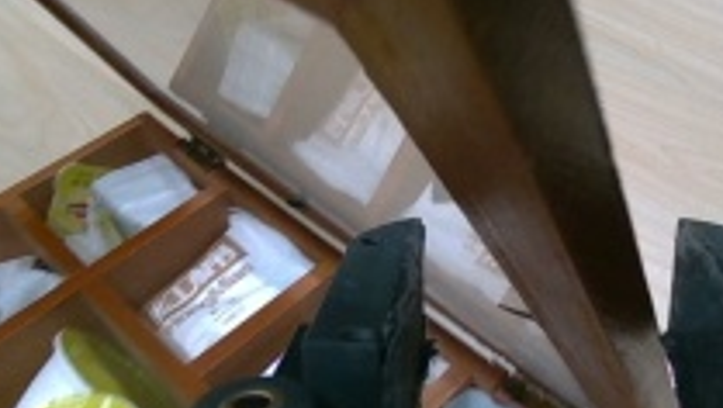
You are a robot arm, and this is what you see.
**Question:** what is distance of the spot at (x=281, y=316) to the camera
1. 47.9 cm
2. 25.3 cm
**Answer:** 2

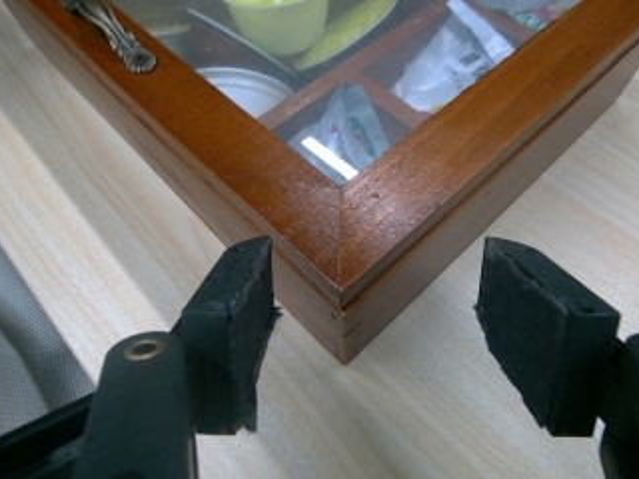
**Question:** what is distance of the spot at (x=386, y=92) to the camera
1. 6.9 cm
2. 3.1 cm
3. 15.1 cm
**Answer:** 3

